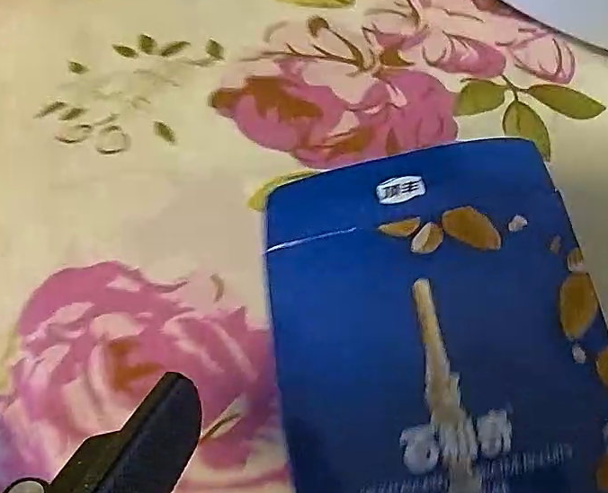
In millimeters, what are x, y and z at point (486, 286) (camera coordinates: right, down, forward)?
(43, 10, 128)

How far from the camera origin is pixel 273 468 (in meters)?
0.16

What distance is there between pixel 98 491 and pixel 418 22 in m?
0.20

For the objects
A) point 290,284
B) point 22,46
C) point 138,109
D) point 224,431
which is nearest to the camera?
point 290,284

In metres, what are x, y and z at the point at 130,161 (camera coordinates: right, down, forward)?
(-0.068, -0.032, 0.207)

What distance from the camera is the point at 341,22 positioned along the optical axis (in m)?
0.22

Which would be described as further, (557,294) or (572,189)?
(572,189)

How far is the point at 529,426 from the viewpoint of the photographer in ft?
0.36

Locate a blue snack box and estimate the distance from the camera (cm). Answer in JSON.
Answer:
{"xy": [474, 447], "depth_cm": 11.1}

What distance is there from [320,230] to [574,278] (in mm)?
67

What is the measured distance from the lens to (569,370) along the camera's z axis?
11.4 centimetres

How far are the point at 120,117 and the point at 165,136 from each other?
2.5 cm

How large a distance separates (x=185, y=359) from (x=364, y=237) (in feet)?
0.25

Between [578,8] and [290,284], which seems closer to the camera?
[290,284]

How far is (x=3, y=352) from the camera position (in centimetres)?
19.0

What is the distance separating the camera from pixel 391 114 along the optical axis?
19.8 centimetres

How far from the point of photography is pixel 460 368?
0.394ft

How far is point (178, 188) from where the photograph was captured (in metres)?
0.20
